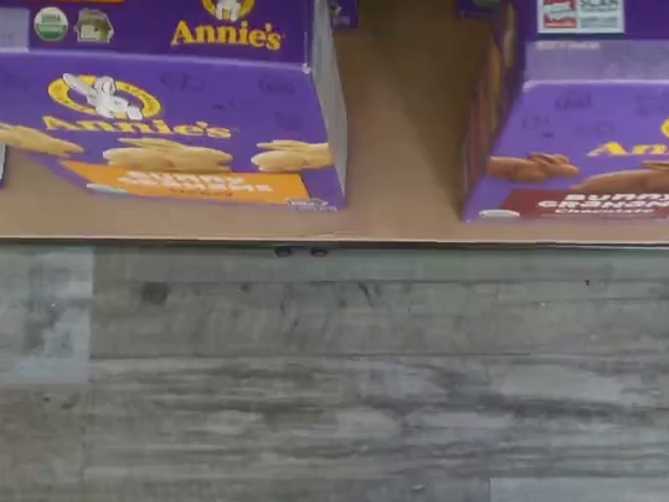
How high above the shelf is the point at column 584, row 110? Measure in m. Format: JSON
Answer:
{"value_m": 0.178}
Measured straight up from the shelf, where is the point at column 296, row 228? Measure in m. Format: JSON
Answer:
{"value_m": 0.000}
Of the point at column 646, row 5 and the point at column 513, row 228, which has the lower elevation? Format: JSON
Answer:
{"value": "point at column 513, row 228"}
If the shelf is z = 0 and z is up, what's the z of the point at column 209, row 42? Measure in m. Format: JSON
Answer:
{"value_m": 0.198}
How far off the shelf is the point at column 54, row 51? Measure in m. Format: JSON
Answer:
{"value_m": 0.198}
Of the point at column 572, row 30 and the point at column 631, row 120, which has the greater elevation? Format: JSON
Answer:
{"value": "point at column 572, row 30"}
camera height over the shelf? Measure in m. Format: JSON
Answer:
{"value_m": 0.407}
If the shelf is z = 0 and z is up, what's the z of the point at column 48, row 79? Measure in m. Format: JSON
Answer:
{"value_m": 0.181}
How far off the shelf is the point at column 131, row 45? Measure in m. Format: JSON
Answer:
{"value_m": 0.198}
